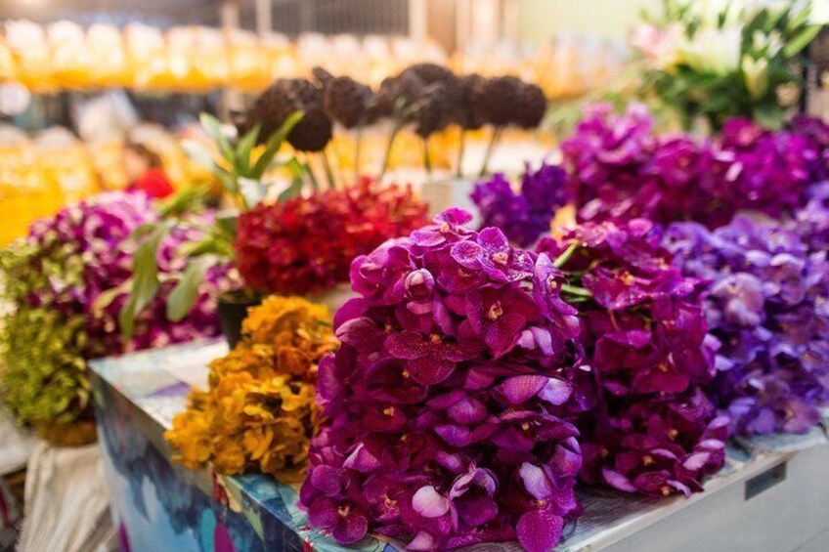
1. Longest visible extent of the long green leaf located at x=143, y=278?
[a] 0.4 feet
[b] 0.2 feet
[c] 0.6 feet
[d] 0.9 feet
[c] 0.6 feet
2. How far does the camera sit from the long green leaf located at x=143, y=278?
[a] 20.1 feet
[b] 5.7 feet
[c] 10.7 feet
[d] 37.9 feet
[b] 5.7 feet
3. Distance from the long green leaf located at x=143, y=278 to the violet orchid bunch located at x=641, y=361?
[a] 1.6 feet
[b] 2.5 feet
[b] 2.5 feet
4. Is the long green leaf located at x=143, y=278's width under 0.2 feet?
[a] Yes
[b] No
[a] Yes
